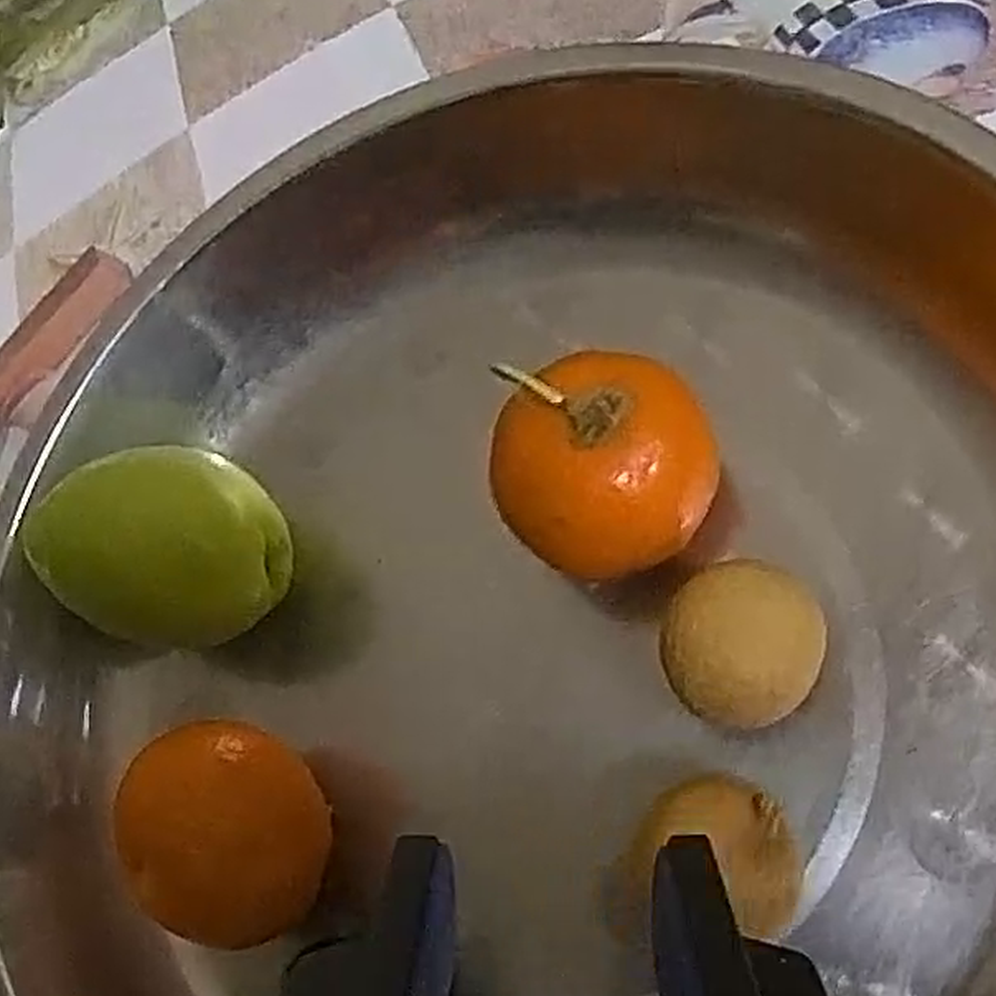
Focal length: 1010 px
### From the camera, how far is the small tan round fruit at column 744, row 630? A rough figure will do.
6 inches

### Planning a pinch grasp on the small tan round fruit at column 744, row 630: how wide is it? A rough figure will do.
1 inch

